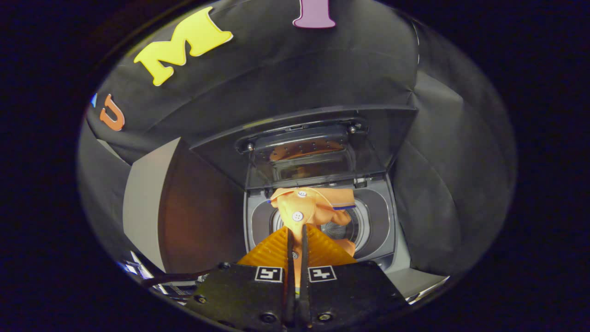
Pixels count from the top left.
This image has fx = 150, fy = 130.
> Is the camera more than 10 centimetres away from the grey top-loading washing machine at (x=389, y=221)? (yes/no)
yes
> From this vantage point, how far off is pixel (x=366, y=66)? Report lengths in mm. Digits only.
375
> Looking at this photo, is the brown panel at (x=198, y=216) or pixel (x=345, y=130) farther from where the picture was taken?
brown panel at (x=198, y=216)
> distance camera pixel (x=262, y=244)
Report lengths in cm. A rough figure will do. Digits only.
10
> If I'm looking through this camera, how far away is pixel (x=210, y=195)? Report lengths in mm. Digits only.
304
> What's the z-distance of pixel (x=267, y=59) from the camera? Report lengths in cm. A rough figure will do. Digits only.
36
